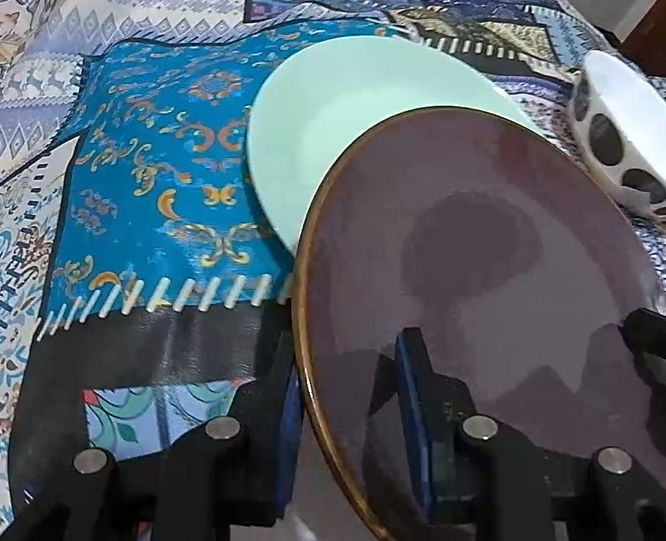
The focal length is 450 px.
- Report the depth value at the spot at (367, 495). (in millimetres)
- 97 mm
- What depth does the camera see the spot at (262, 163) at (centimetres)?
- 18.1 cm
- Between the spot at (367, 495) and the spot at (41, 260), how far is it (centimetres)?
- 18.7 cm
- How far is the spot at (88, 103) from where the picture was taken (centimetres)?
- 25.7 cm
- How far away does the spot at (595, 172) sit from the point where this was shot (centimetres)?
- 25.0 cm
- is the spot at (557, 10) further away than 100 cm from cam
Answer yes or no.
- no
